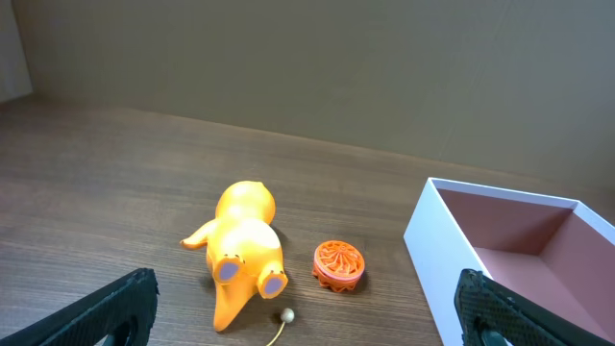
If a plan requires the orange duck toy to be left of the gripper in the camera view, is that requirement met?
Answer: Yes
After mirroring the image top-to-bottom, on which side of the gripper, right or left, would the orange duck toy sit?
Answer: Left
